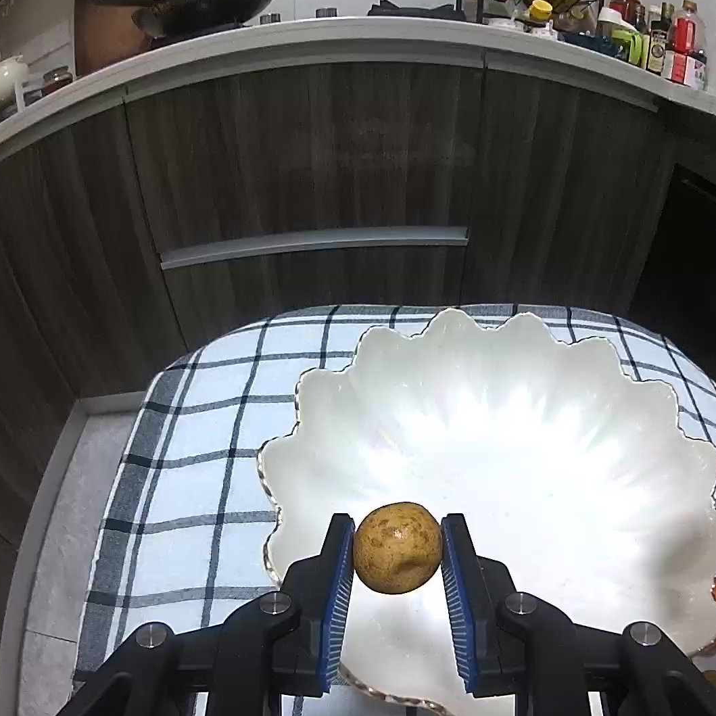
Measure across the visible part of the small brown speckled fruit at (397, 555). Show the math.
True size: about 2.5 cm
Edge pixels: (397, 503), (397, 593)
Size in the image = 593 - 503 = 90 px
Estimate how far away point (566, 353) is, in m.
0.300
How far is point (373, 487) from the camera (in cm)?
26.8
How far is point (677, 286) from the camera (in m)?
0.644
